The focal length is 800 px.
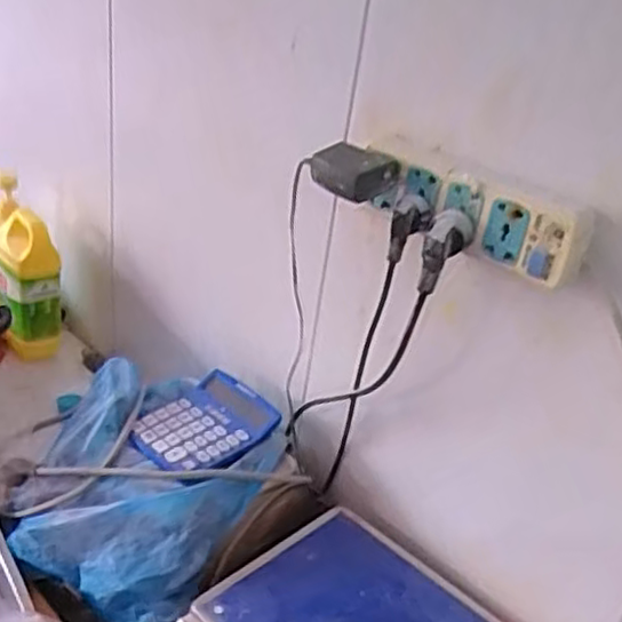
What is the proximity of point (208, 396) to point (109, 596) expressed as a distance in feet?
0.861

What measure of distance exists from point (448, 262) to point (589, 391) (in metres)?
0.163

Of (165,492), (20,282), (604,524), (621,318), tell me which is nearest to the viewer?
(621,318)

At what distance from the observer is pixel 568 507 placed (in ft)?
2.484

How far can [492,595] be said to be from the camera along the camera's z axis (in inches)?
32.35

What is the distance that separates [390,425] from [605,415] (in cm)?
24.3

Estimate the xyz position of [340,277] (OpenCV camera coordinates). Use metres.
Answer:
(0.031, -0.036, 0.871)

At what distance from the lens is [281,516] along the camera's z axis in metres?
0.881

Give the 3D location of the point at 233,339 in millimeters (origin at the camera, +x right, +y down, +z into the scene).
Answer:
(-143, 52, 1467)

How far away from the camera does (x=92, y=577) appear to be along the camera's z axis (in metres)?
0.782

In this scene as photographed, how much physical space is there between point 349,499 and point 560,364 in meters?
0.329

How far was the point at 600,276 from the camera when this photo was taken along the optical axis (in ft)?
2.155

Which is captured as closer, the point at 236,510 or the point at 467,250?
the point at 467,250

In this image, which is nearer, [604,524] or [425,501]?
[604,524]

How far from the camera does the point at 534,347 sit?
71.9cm

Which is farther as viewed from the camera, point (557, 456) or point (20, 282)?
point (20, 282)

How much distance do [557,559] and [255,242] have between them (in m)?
0.790

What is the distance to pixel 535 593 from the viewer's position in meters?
0.789

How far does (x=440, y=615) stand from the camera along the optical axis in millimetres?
785

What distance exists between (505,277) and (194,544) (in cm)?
39.7

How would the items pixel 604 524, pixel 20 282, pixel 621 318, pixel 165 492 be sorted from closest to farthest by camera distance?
pixel 621 318, pixel 604 524, pixel 165 492, pixel 20 282

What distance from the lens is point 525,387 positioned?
74.6cm

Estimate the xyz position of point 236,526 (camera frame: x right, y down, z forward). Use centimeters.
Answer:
(-7.8, 22.4, 81.0)
